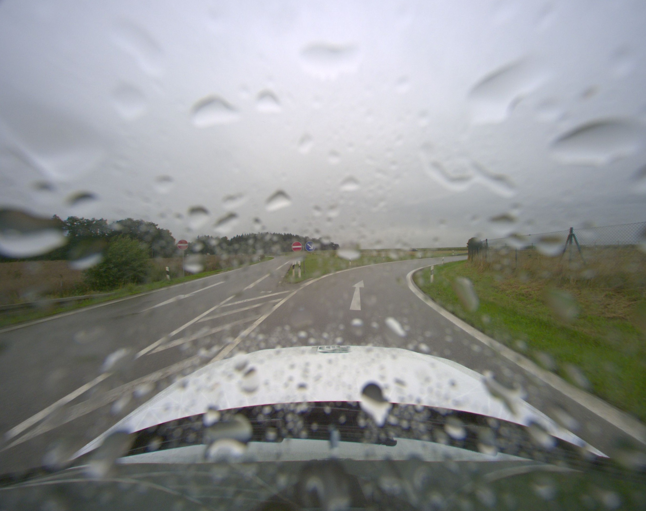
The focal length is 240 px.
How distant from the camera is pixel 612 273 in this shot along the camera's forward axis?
6562mm

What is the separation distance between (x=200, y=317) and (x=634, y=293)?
1059 centimetres

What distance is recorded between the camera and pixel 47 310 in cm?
685

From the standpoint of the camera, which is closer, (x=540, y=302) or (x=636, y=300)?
(x=636, y=300)

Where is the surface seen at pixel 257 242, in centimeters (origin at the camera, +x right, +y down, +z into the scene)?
(-494, -77, 1708)

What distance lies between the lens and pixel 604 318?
214 inches

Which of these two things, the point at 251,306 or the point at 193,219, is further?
the point at 193,219

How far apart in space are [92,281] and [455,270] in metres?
23.6

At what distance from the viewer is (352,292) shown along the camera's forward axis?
9418 millimetres

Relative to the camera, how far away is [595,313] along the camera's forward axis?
18.6ft

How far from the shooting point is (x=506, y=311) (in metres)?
6.68

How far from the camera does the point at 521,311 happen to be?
256 inches

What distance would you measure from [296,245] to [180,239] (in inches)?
334

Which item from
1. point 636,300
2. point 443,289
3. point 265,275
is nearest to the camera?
point 636,300

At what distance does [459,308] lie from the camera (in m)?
6.60

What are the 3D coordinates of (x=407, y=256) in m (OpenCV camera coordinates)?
(14.70, 0.38, 44.52)

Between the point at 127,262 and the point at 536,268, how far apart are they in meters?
20.5

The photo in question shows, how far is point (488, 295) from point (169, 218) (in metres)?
19.5

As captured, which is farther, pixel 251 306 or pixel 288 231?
pixel 288 231

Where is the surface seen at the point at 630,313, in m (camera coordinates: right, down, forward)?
(6.55, 1.25, 5.22)

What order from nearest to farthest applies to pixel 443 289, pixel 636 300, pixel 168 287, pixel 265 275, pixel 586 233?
pixel 636 300
pixel 586 233
pixel 443 289
pixel 168 287
pixel 265 275

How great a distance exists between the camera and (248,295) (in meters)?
8.89

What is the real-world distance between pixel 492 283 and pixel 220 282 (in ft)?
44.2
